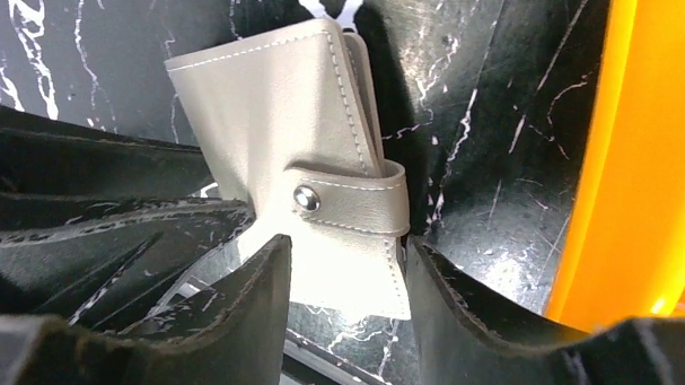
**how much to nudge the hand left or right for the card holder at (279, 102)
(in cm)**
2.1 centimeters left.

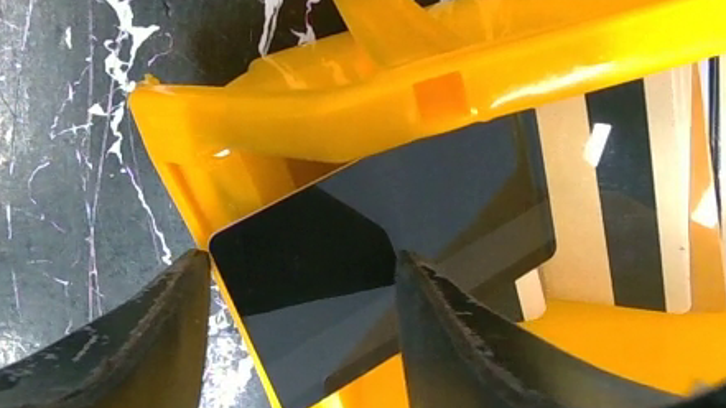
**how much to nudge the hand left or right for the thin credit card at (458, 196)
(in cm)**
3.7 centimeters right.

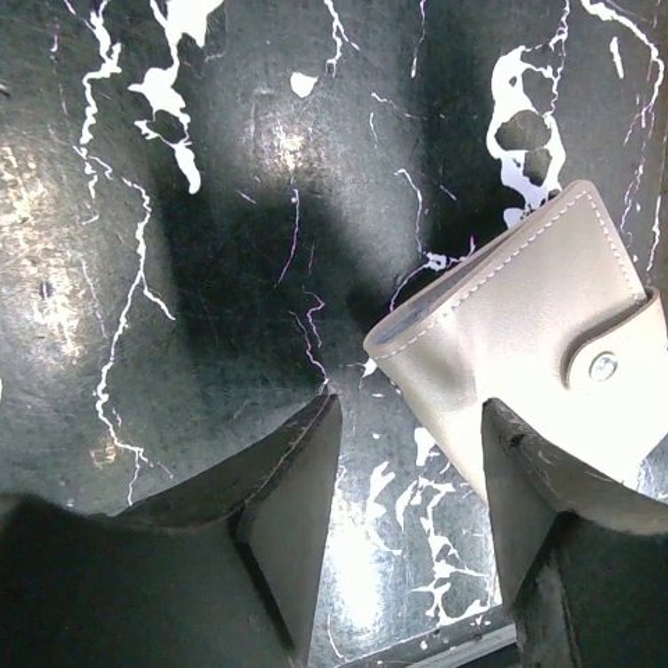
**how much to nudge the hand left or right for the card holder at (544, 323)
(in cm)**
3.9 centimeters right.

